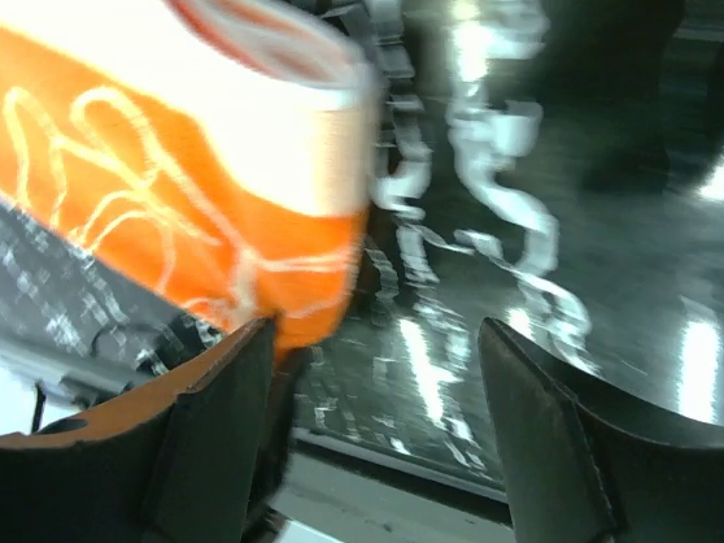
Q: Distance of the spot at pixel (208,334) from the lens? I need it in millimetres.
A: 350 mm
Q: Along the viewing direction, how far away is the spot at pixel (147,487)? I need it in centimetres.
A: 7.0 cm
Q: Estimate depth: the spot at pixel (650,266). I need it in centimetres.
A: 15.9 cm
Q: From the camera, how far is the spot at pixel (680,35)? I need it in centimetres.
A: 12.0 cm
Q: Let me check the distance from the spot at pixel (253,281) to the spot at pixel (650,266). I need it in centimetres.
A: 16.5 cm
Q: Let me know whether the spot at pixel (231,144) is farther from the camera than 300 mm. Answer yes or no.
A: no
